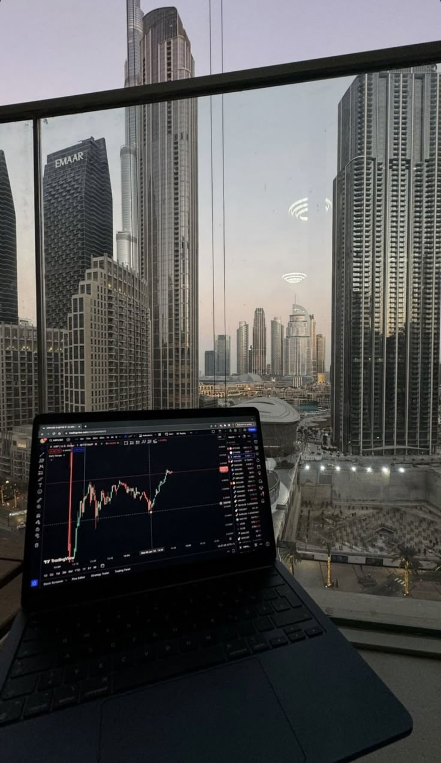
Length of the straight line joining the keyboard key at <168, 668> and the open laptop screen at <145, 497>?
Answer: 0.182 m.
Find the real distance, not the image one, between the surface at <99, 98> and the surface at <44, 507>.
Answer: 0.639 m.
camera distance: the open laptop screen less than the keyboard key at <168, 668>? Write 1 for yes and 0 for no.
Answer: 0
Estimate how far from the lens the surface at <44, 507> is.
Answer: 0.492 m.
